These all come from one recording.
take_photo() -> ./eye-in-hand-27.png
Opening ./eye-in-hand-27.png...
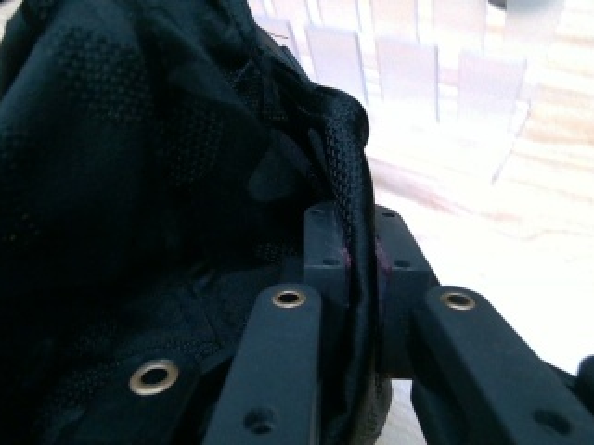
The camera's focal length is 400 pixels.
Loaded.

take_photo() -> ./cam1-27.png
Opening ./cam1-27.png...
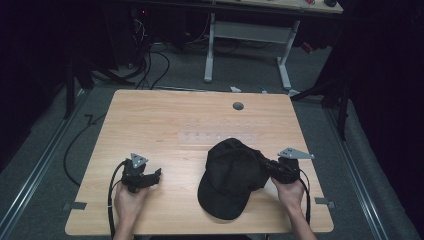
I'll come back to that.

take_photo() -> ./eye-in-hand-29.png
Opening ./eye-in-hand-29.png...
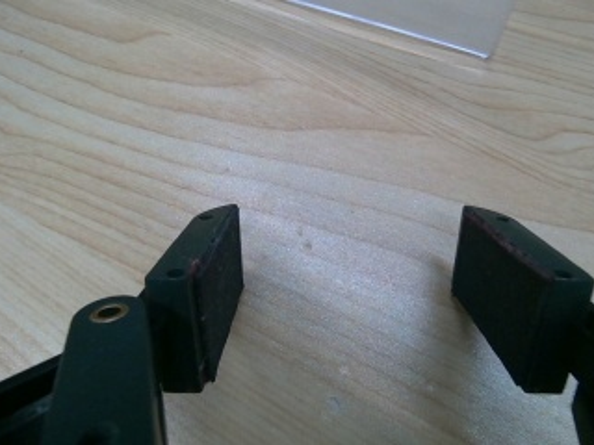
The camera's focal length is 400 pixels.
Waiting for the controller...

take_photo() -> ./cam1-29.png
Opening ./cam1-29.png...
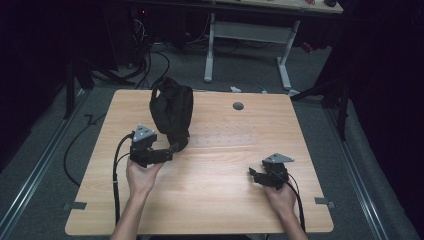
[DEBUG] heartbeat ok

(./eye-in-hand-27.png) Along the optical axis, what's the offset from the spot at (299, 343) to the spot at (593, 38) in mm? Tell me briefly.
My estimate is 199 mm.
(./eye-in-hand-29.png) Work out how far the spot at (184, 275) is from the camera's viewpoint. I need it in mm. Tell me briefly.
67 mm.
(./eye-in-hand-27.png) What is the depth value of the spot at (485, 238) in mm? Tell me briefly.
184 mm from the camera.
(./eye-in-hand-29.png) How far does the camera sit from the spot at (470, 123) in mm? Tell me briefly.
Depth: 137 mm.
